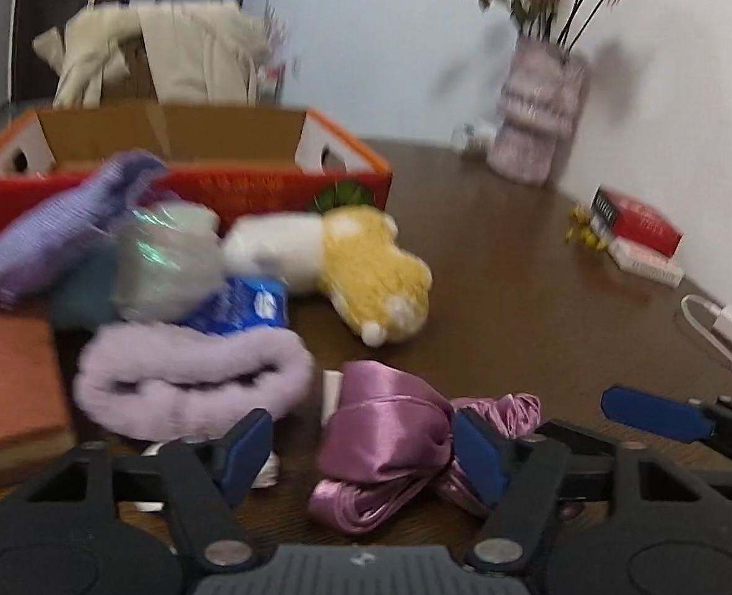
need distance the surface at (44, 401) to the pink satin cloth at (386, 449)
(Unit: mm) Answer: 138
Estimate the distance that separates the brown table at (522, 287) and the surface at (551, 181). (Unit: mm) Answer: 461
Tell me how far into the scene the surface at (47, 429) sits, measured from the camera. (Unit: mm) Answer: 144
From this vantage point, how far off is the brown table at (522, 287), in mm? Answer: 389
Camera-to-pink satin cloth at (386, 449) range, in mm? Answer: 152
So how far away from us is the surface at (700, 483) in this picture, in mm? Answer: 69
